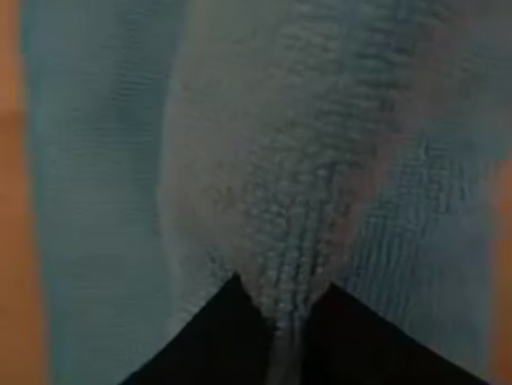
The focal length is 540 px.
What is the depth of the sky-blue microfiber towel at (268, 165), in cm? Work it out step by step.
Real size ≈ 12.8 cm
Endpoints: (32, 165), (497, 165)
Size in the image = 497 - 32 = 465 px
Depth = focal length × real size / size in the image = 540 × 12.8 / 465 = 14.9 cm
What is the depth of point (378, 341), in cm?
7.1
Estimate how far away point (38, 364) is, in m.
0.163
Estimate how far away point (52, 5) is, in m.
0.156
